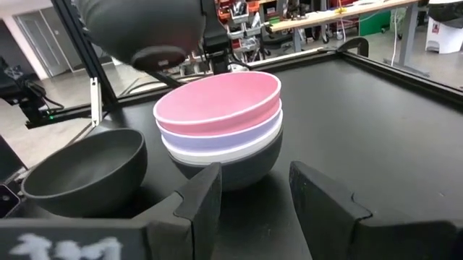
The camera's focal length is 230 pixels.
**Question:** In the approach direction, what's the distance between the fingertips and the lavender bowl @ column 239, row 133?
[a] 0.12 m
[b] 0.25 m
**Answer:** [a] 0.12 m

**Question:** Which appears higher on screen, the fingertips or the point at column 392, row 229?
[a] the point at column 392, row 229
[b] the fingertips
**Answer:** [b] the fingertips

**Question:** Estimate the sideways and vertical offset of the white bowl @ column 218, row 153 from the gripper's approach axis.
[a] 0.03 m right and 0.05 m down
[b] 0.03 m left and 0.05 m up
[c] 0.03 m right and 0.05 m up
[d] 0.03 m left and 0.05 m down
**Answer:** [d] 0.03 m left and 0.05 m down

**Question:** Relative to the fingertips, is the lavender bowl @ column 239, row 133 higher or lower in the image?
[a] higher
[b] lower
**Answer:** [a] higher

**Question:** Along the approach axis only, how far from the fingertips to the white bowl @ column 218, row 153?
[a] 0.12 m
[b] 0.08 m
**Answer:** [a] 0.12 m

